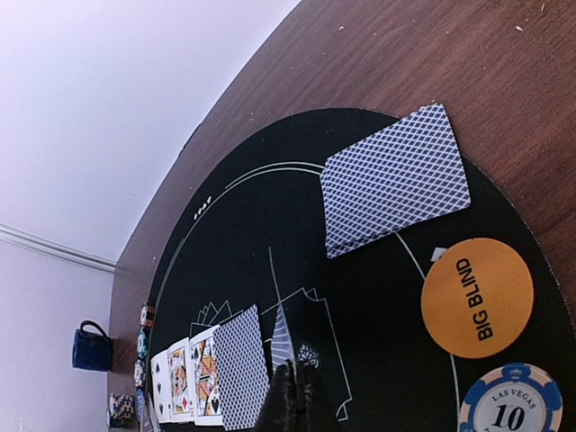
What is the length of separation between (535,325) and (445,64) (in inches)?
5.81

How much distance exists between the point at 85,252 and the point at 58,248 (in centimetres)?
8.3

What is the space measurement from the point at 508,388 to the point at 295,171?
191 millimetres

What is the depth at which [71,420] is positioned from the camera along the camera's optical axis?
45.9 cm

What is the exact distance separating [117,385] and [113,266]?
40.1 cm

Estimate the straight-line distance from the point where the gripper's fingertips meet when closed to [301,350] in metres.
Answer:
0.08

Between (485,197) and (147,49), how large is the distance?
0.47 m

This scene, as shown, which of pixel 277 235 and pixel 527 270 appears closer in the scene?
pixel 527 270

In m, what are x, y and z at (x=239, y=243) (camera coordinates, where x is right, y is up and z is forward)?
(-0.044, -0.025, 0.254)

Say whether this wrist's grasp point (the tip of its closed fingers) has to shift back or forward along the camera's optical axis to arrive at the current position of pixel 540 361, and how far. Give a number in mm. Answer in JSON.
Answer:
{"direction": "back", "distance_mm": 17}

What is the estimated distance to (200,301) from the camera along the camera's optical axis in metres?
0.28

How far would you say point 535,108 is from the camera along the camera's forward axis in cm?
10.5

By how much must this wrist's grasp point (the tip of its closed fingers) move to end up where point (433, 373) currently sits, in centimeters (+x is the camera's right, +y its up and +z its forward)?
(5.7, -1.2, 1.5)

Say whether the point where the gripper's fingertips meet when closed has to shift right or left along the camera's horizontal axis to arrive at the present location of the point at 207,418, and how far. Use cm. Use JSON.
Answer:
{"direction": "left", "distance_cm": 7.3}

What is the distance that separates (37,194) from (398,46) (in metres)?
0.76

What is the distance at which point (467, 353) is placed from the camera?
0.319ft

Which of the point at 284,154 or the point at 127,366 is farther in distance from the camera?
the point at 127,366

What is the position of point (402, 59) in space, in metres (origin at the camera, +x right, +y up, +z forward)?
(0.075, 0.104, 0.180)

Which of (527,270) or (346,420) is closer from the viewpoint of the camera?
(527,270)

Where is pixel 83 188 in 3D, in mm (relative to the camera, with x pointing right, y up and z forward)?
(-456, 54, 559)

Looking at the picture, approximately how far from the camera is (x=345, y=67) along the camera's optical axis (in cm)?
22.6

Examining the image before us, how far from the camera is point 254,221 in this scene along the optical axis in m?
0.25

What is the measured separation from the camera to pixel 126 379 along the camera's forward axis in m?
0.42

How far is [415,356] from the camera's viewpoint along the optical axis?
11.6 cm

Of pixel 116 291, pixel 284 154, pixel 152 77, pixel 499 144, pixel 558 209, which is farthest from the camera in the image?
pixel 116 291

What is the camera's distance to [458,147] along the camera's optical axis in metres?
0.13

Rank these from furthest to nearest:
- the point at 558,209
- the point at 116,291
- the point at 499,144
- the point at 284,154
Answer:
the point at 116,291, the point at 284,154, the point at 499,144, the point at 558,209
